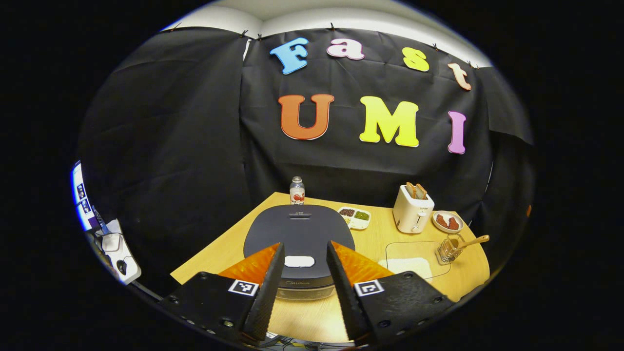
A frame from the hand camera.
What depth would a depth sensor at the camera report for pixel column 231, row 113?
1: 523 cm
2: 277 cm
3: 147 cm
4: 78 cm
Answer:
4: 78 cm
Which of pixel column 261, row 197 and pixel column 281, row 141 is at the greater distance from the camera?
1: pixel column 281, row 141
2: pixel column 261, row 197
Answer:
2: pixel column 261, row 197
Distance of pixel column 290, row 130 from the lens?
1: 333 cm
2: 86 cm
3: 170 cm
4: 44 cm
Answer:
2: 86 cm
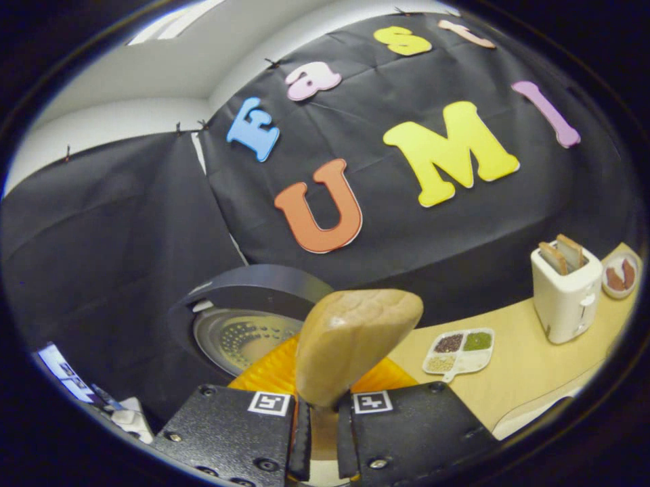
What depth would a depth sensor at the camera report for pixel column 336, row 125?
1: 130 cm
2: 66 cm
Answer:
2: 66 cm
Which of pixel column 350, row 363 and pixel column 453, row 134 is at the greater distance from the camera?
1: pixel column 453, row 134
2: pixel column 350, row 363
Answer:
1: pixel column 453, row 134
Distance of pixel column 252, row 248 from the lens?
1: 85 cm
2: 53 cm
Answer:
1: 85 cm
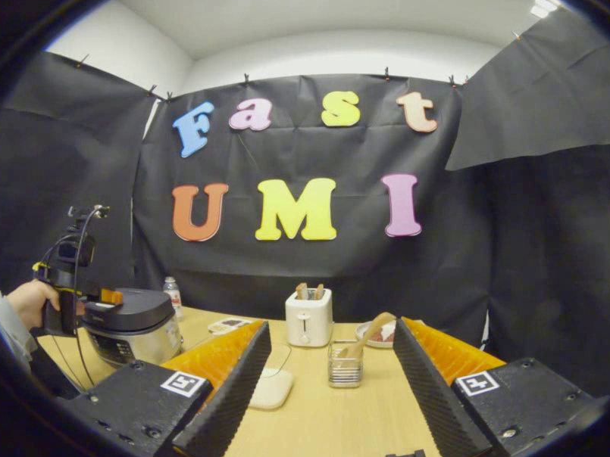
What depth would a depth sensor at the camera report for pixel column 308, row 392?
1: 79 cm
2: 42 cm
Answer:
2: 42 cm
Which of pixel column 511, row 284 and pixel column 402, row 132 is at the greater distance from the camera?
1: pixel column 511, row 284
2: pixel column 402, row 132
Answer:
2: pixel column 402, row 132
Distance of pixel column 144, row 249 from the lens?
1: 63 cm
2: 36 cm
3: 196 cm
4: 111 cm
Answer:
4: 111 cm
